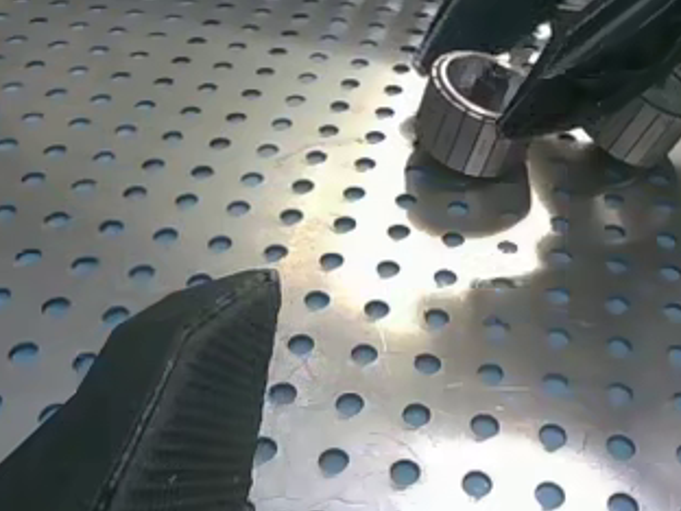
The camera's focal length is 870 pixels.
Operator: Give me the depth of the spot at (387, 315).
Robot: About 20.8 centimeters.
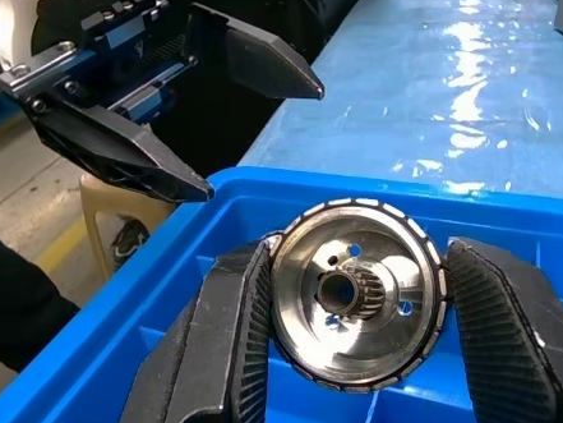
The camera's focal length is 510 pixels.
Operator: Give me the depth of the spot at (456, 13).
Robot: About 71.5 centimeters.
